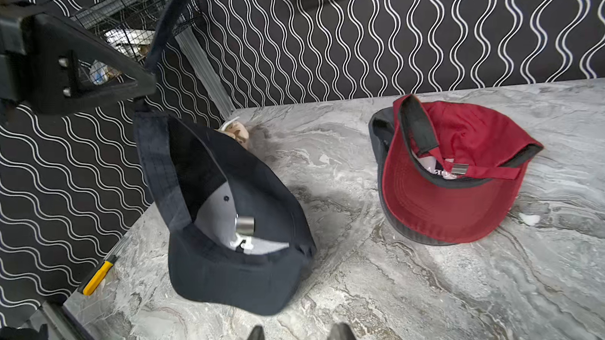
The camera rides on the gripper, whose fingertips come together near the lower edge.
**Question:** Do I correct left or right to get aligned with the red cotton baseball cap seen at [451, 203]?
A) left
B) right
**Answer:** B

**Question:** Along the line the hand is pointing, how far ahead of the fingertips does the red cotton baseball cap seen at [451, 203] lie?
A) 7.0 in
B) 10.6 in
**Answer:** B

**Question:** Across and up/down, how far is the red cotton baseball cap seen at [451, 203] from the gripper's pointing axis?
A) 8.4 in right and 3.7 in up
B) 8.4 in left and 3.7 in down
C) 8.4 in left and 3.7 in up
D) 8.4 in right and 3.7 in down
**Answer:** D

